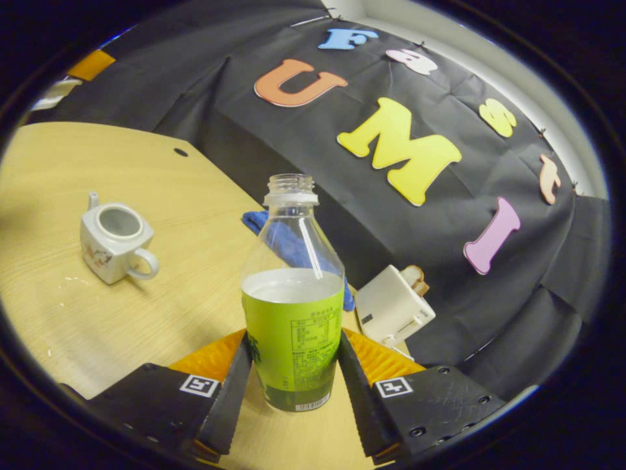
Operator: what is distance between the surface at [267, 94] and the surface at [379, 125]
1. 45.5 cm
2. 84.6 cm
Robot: 1.
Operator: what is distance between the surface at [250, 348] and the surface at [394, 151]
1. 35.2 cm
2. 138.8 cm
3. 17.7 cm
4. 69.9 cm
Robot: 4.
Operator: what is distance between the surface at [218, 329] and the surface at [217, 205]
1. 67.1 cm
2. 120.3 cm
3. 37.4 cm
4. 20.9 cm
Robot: 3.
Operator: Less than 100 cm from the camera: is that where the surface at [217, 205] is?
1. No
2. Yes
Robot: 2.
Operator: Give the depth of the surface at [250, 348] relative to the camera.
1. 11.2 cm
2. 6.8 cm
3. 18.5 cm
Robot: 1.
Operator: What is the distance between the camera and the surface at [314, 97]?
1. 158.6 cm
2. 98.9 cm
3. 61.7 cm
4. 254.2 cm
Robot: 3.
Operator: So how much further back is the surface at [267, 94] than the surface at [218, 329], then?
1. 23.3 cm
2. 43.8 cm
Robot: 2.
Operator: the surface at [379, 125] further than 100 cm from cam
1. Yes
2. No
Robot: 2.
